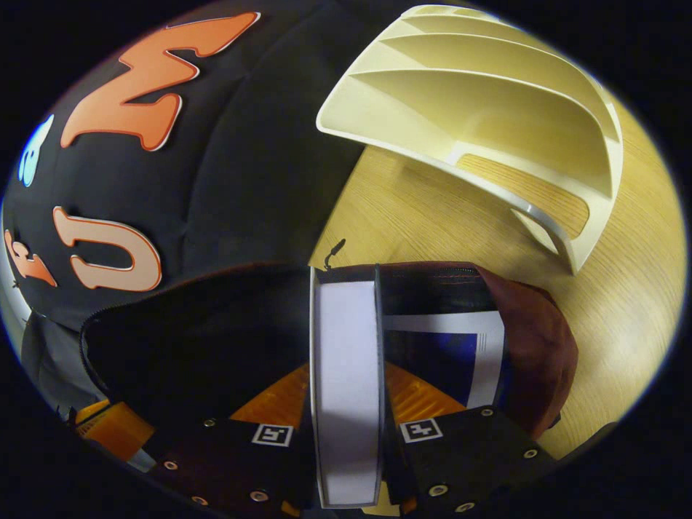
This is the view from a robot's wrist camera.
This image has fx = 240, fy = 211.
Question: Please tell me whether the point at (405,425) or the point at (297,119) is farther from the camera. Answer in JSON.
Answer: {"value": "point at (297,119)"}

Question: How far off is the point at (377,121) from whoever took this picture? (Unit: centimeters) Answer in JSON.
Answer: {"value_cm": 19.6}

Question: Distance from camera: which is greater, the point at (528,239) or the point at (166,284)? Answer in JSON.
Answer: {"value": "point at (166,284)"}

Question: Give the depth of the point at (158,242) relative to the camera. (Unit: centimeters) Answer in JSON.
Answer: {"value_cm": 34.6}

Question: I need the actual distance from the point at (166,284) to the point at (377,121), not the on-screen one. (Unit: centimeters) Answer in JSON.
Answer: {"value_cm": 52.9}

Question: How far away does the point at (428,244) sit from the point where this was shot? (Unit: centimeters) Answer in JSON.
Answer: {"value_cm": 27.9}

